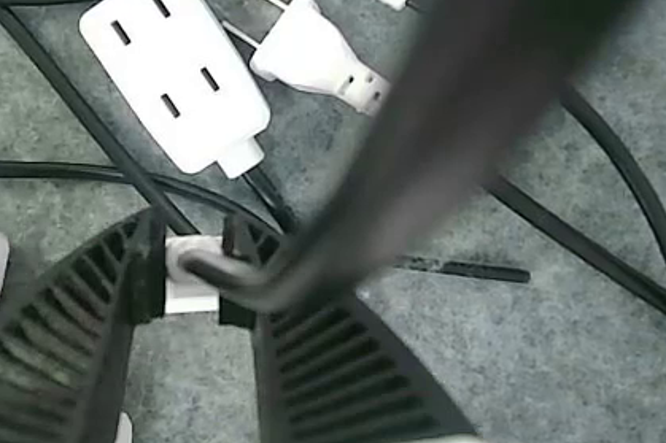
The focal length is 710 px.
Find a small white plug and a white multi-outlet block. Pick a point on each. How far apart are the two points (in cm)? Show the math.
Small white plug: at (304, 53), depth ≈ 18.2 cm
White multi-outlet block: at (156, 37), depth ≈ 17.8 cm
Difference in the image plane ≈ 3.7 cm
Depth difference = 18.2 − 17.8 = 0.4 cm
Total distance = √(difference in the image plane² + depth difference²) = √(3.7² + 0.4²) = 3.7 cm
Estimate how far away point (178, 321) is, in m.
0.198
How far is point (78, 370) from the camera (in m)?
0.091
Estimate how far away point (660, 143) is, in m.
0.185
